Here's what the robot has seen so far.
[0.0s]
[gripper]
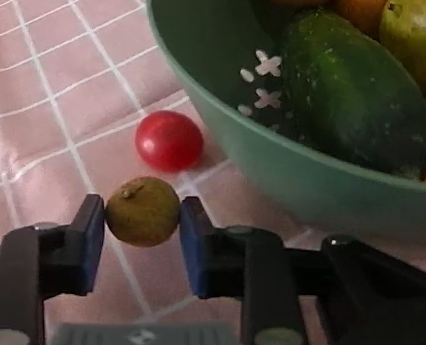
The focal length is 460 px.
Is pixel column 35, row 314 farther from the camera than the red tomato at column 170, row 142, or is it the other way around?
the red tomato at column 170, row 142
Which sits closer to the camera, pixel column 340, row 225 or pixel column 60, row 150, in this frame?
pixel column 340, row 225
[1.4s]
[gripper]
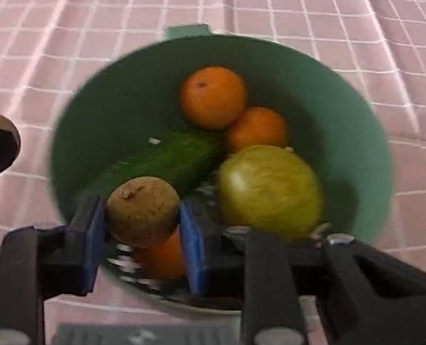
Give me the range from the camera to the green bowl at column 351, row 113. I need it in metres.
0.292 metres
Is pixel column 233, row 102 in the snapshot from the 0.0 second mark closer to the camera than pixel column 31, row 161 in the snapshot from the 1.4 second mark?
yes
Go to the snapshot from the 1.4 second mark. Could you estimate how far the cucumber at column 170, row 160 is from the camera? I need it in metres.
0.277 metres
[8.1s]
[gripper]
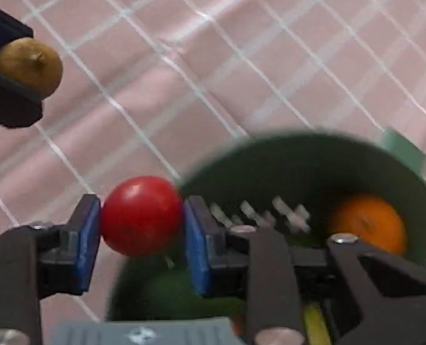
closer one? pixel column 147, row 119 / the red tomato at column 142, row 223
the red tomato at column 142, row 223
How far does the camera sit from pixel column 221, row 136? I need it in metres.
0.313 metres
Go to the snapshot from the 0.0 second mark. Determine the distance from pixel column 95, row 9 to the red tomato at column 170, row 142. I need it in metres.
0.154 metres
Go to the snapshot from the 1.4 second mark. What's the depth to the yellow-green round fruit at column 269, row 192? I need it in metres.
0.267 metres
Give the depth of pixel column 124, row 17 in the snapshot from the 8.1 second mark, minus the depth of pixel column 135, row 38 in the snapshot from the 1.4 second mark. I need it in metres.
-0.123 metres
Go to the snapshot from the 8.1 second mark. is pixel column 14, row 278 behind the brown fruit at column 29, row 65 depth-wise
no
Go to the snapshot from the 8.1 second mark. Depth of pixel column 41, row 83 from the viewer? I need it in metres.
0.157 metres
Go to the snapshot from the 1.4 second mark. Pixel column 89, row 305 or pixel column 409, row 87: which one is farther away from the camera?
pixel column 409, row 87
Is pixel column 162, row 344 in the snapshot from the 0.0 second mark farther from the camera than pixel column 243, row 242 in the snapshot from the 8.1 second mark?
no
